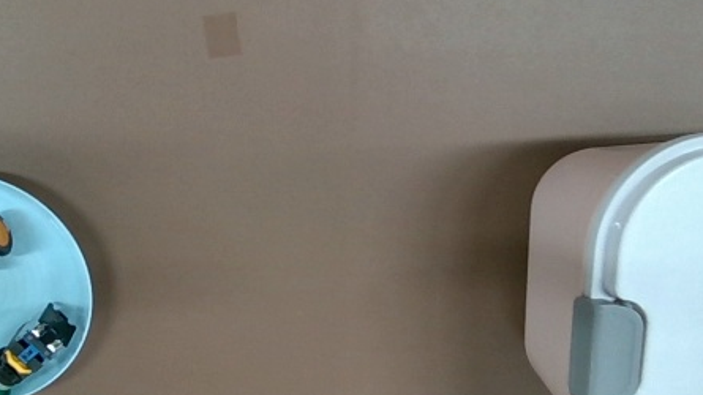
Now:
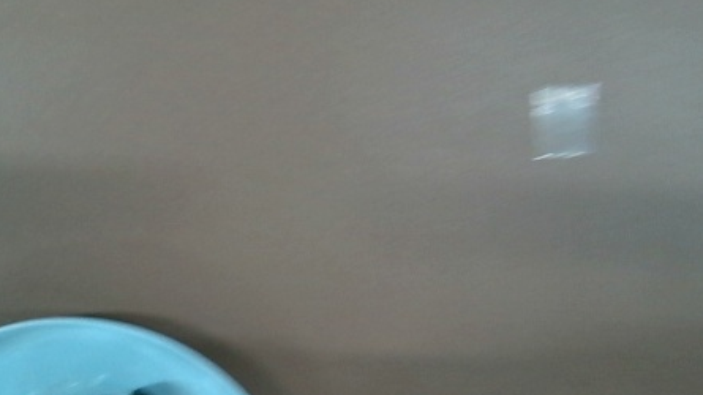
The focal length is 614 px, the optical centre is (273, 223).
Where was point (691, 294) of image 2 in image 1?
[316, 134]
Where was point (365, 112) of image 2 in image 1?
[103, 40]
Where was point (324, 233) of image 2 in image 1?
[90, 114]
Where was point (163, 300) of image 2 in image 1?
[2, 162]
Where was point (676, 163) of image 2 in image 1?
[295, 54]
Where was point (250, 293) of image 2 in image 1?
[52, 153]
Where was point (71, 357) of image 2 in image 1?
out of view
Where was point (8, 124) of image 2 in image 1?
out of view
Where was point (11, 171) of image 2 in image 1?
out of view
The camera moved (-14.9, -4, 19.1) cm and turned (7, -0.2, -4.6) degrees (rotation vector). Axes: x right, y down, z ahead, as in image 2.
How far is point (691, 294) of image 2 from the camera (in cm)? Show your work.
Same point in image 1: (316, 134)
Lens distortion: small
Corrected for the turn = (316, 134) rotated by (-7, 0.2, 4.6) degrees = (322, 213)
Disparity in x = 322 − 691 = -369 px
Pixels from centre = 322 − 273 = 49 px
Depth = (focal length × move right − pixels from centre × move ahead) ÷ disparity = (614 × (-14.9) − 49 × 19.1) ÷ (-369) = (-9148.6 − 935.9) ÷ (-369) = -10084.5 ÷ (-369) = 27.3 cm
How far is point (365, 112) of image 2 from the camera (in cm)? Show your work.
Same point in image 1: (103, 40)
Lens distortion: small
Corrected for the turn = (103, 40) rotated by (-7, 0.2, 4.6) degrees = (122, 107)
Disparity in x = 122 − 365 = -243 px
Pixels from centre = 122 − 273 = -151 px
Depth = (focal length × move right − pixels from centre × move ahead) ÷ disparity = (614 × (-14.9) − (-151) × 19.1) ÷ (-243) = (-9148.6 − (-2884.1)) ÷ (-243) = -6264.5 ÷ (-243) = 25.8 cm
